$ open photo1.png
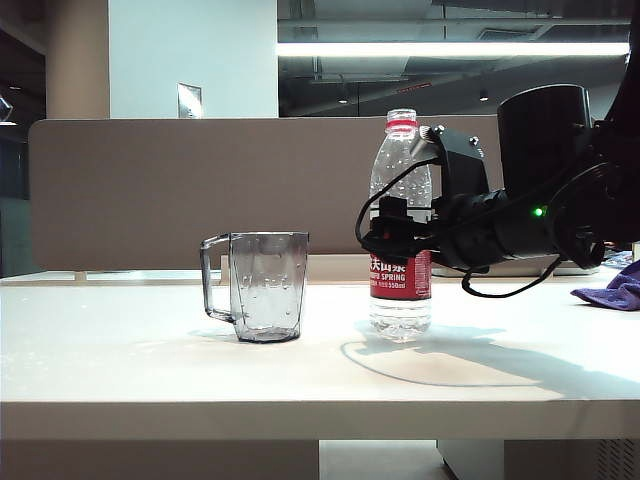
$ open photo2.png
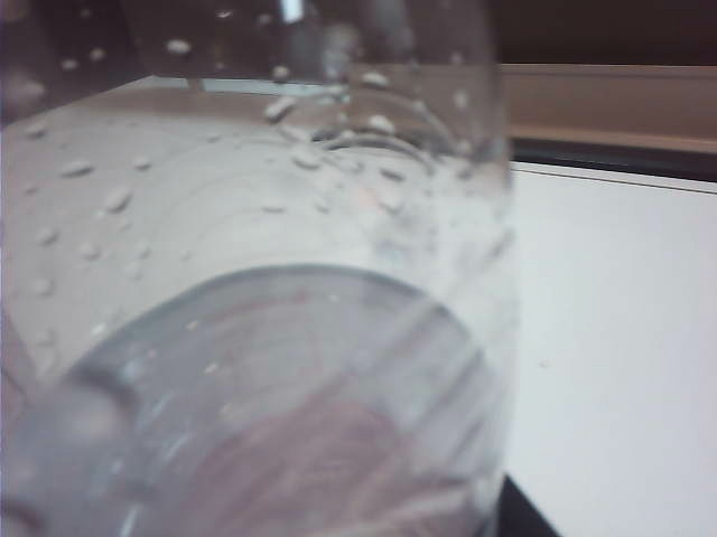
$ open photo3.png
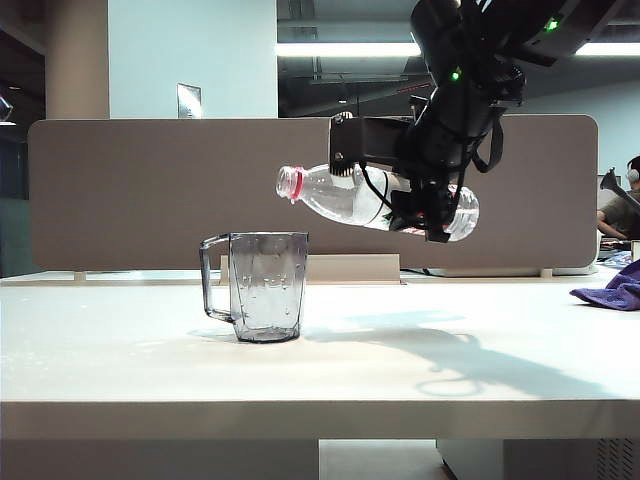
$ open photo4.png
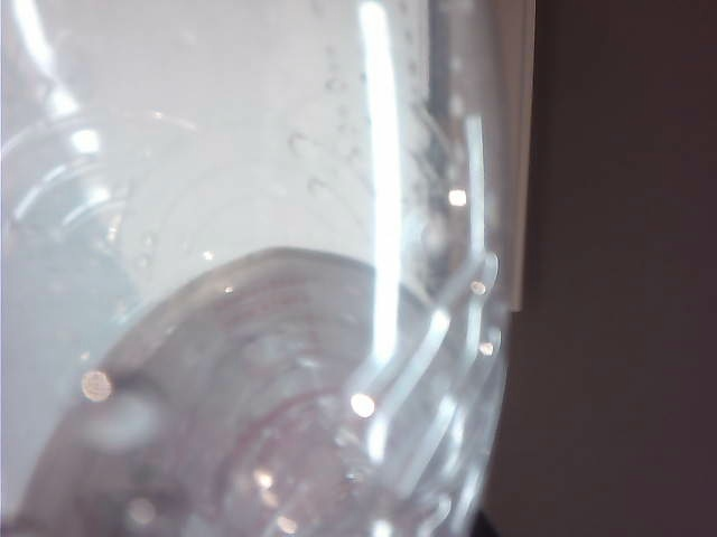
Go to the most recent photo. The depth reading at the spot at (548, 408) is 20.7in.
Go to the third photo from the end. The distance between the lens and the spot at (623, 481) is 7.1in.
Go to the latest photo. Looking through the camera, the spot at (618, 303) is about 18.7in away.
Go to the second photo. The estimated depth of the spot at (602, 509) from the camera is 6.8in.
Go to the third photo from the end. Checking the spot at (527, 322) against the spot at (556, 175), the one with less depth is the spot at (527, 322).
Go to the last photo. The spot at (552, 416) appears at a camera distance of 20.6in.
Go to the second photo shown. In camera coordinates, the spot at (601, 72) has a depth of 17.4in.
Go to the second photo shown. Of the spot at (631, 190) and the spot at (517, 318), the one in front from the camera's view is the spot at (517, 318).
